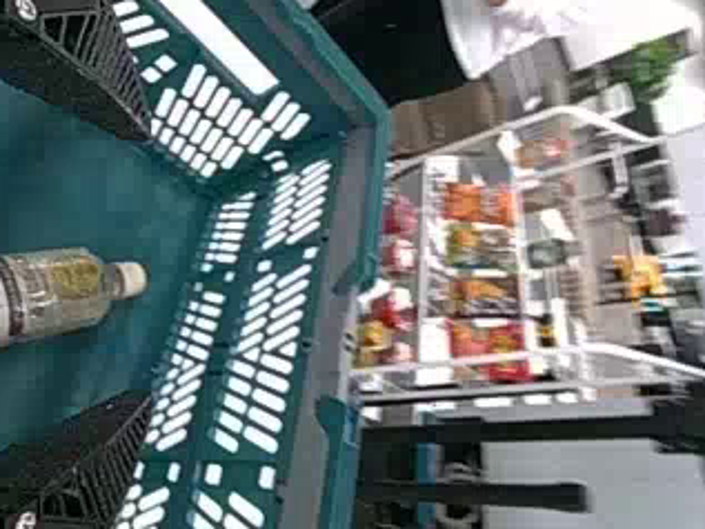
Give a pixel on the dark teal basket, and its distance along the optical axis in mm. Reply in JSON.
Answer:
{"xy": [370, 185], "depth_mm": 385}

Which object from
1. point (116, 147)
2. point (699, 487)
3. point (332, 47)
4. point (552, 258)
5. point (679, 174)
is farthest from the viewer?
point (699, 487)

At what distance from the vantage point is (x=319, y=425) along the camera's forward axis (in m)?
0.30

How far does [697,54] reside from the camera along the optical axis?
5.26 meters

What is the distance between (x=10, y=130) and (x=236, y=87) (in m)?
0.19

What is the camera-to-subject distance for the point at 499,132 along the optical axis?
4.630ft

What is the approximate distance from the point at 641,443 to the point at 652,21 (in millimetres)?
5329

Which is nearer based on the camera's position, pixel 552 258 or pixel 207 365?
pixel 207 365

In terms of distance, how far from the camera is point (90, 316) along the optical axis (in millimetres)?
361

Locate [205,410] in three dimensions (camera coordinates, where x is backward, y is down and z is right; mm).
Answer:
(-372, 113, -114)

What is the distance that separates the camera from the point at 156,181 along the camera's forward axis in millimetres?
499

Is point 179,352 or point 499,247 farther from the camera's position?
point 499,247

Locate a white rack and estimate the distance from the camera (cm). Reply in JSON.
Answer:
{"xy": [634, 356], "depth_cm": 101.8}

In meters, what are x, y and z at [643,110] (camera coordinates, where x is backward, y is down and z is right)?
(-5.623, -1.802, 3.389)

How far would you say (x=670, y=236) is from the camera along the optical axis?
7.73m

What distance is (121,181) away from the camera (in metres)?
0.46

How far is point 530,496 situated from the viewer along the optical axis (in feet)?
4.40

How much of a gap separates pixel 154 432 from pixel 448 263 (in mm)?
1197

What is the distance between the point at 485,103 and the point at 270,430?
2.01 meters

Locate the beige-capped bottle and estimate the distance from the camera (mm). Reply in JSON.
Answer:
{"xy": [50, 296], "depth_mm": 336}
